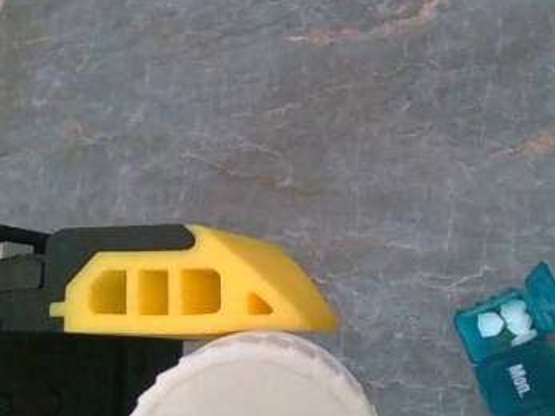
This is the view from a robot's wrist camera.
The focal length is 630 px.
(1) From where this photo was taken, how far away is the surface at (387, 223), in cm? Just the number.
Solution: 37.3
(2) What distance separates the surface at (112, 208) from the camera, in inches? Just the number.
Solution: 19.6
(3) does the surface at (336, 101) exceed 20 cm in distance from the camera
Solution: Yes.
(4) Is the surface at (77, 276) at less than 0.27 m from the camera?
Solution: Yes.
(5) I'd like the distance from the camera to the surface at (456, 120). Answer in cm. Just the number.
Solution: 36.3
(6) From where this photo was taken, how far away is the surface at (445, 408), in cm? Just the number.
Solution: 33.4
